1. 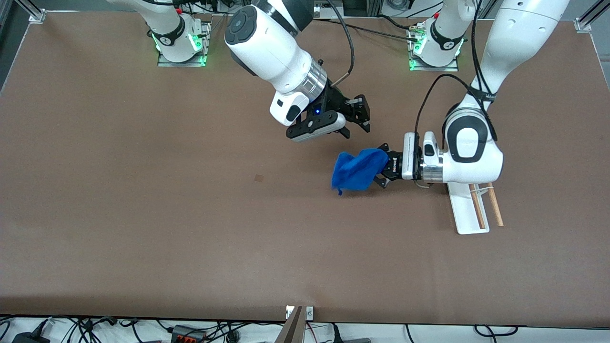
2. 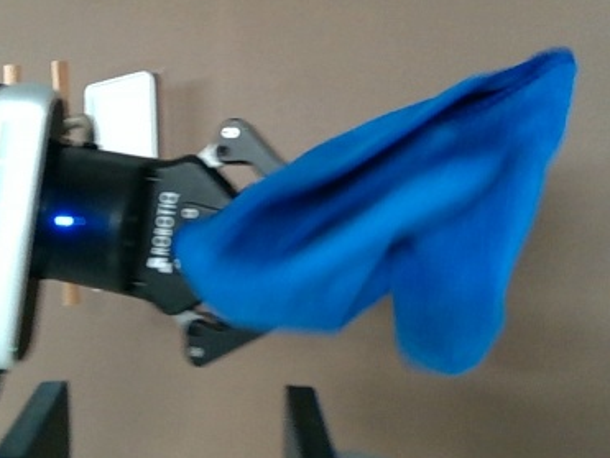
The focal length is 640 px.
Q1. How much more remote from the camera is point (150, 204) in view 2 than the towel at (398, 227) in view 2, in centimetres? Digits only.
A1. 7.9

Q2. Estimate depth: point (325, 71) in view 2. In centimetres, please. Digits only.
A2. 55.6

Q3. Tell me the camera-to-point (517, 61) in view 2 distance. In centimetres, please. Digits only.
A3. 47.8

